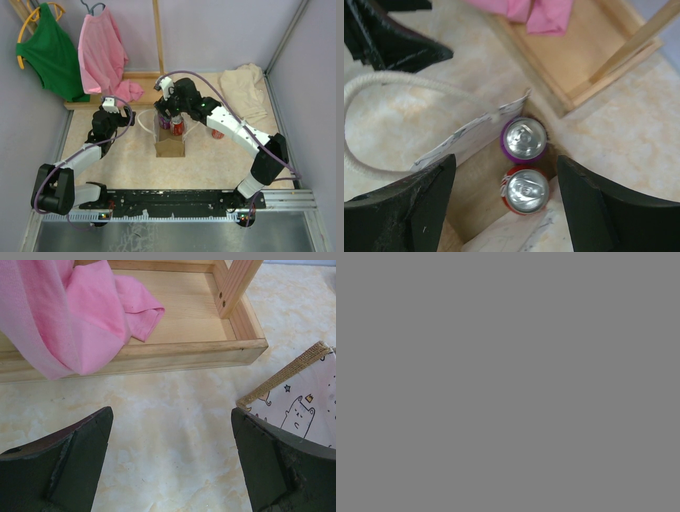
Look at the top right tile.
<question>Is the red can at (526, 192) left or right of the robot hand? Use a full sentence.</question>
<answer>Horizontally, the red can at (526, 192) is offset from the gripper to the right.</answer>
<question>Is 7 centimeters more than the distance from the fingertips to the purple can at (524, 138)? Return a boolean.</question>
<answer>False</answer>
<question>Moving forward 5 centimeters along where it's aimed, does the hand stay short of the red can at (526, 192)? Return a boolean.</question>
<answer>False</answer>
